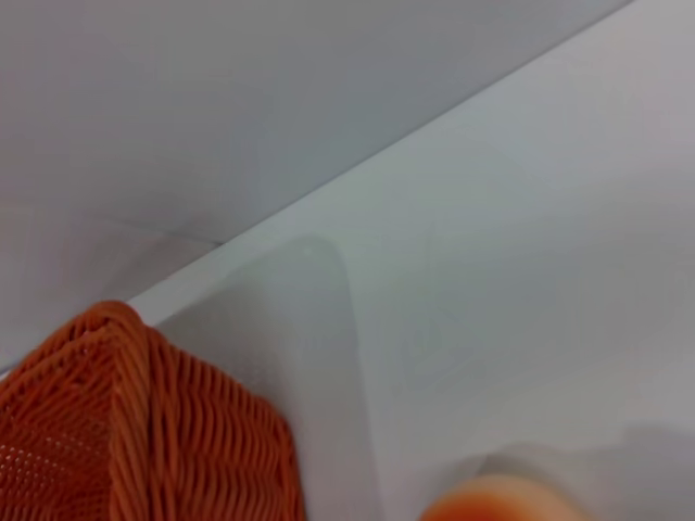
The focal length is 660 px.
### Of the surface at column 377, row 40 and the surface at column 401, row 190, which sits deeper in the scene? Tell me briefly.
The surface at column 401, row 190.

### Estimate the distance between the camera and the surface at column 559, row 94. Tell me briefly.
9 inches, roughly.

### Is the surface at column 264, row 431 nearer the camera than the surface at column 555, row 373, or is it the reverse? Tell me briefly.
the surface at column 555, row 373

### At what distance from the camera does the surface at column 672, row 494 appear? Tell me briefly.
I'd estimate 7 inches.

